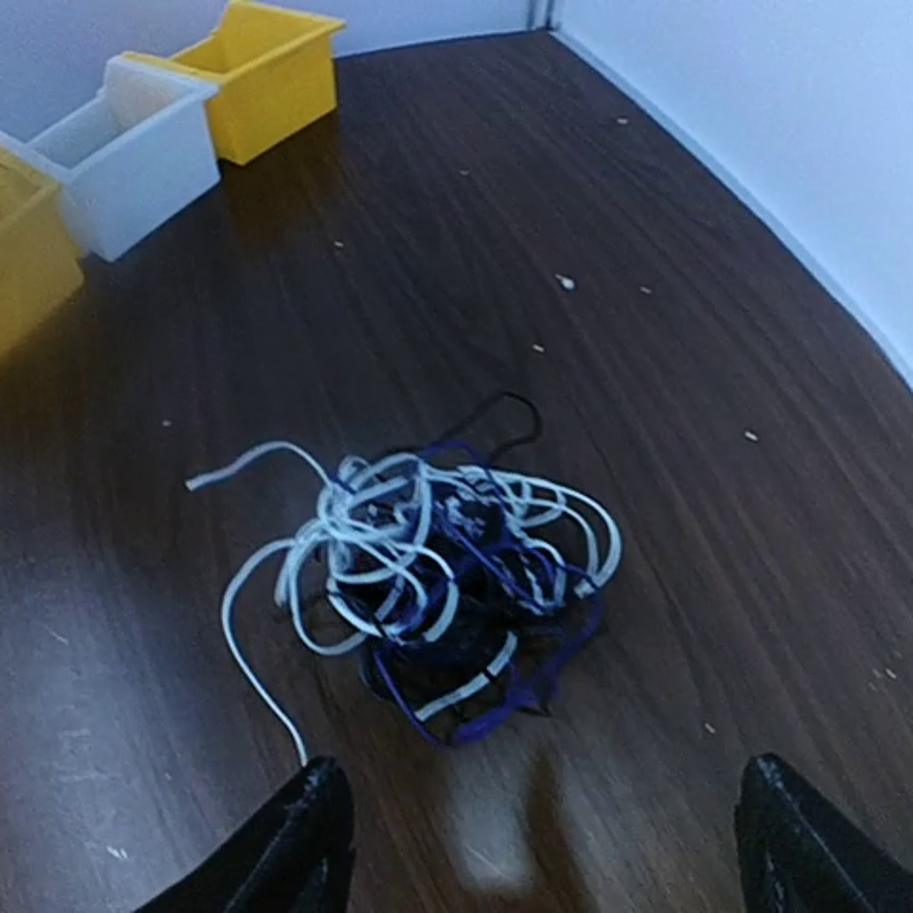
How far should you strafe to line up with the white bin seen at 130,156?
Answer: Left by 246mm.
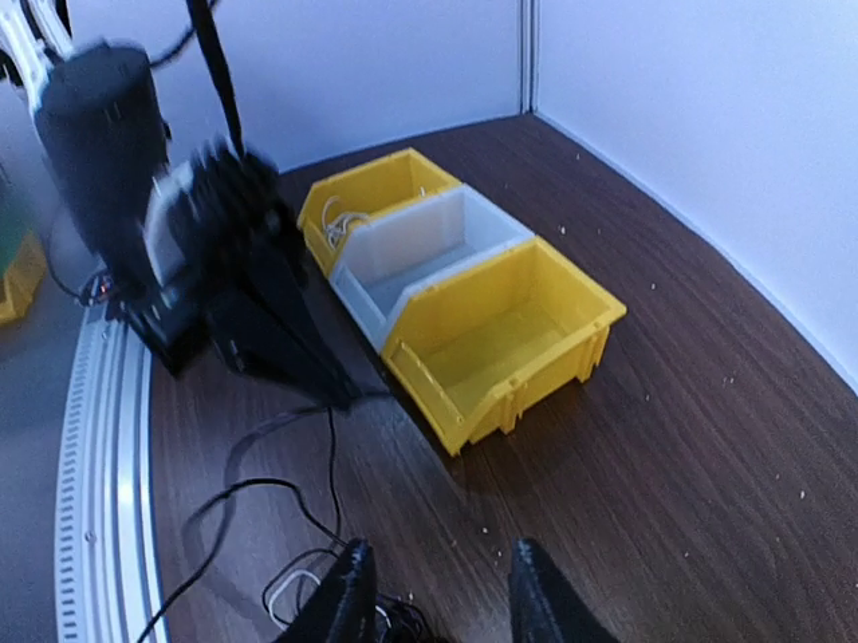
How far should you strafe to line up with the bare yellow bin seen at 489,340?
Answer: Right by 50mm.
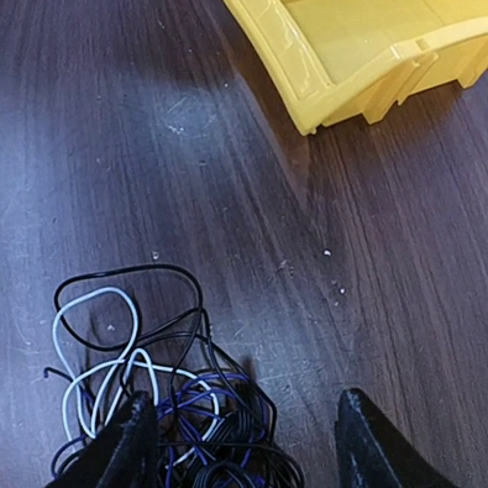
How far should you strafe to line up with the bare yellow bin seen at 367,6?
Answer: Right by 93mm.
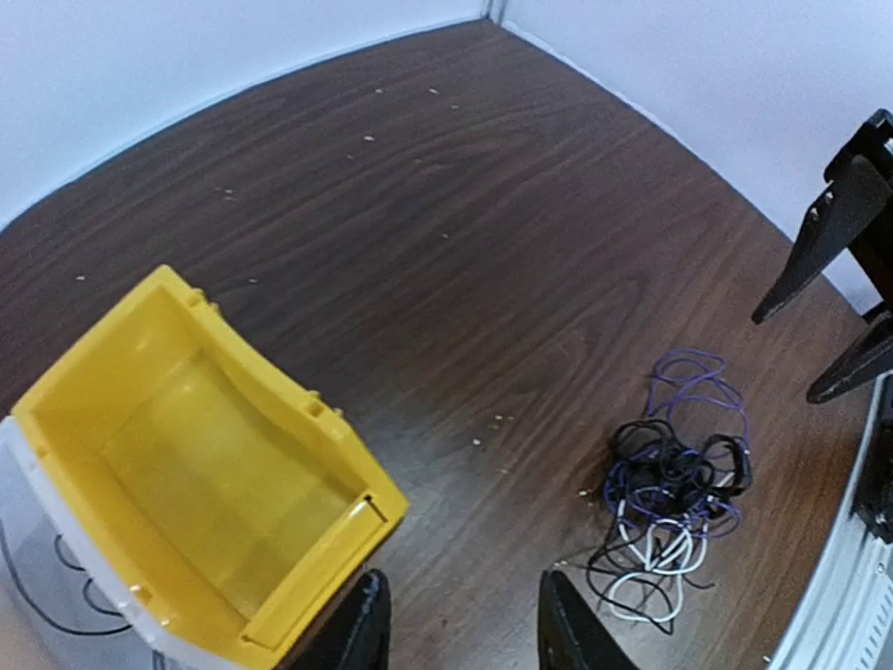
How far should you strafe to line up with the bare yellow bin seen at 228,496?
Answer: Left by 135mm.
